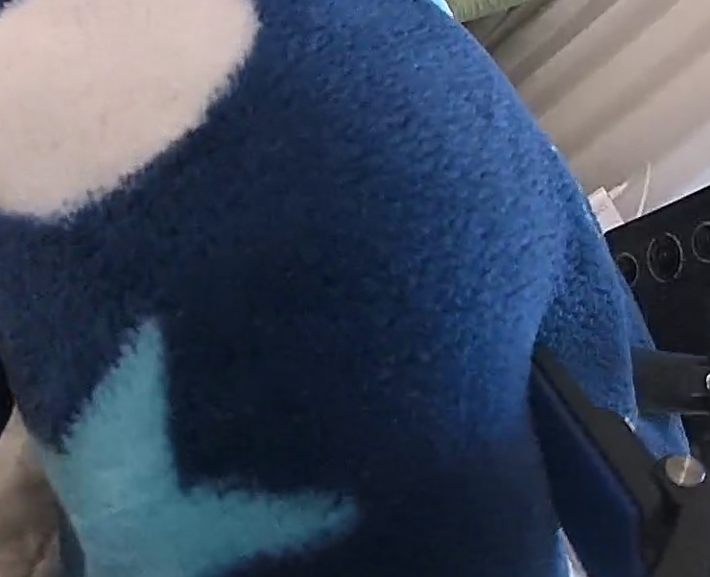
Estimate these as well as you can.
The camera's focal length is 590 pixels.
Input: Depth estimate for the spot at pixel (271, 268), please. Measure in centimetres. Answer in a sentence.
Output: The spot at pixel (271, 268) lies at roughly 8.3 cm from the camera.
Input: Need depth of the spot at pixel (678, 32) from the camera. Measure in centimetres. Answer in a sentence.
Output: The camera is separated from the spot at pixel (678, 32) by 108.1 cm.
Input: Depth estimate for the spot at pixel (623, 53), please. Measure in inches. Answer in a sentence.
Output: From the lens, the spot at pixel (623, 53) is about 46.2 in away.
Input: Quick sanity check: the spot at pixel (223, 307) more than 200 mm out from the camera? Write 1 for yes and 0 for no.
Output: 0
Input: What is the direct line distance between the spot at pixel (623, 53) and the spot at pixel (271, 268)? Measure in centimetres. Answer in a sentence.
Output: Taking depth into account, the spot at pixel (623, 53) and the spot at pixel (271, 268) are 135.7 cm apart.
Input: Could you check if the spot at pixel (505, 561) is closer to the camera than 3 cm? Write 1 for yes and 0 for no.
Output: 0
